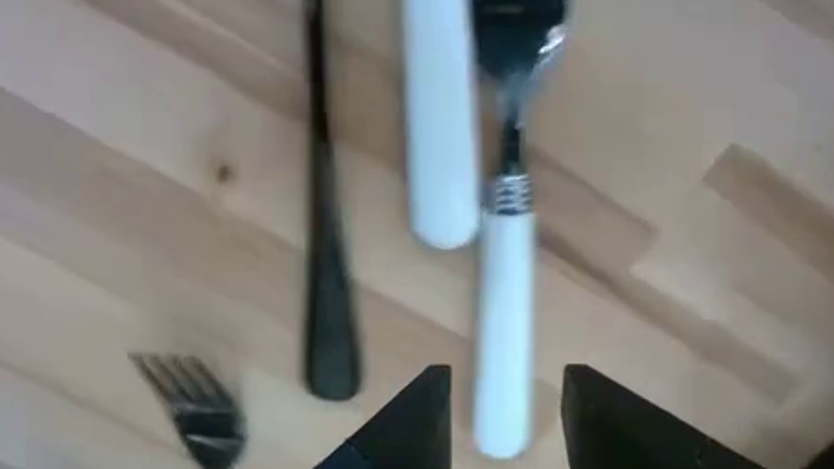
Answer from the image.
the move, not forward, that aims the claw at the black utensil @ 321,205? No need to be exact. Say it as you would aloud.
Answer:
Left: five centimetres and up: two centimetres.
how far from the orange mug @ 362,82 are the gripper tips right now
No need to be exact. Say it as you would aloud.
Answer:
Not in this picture.
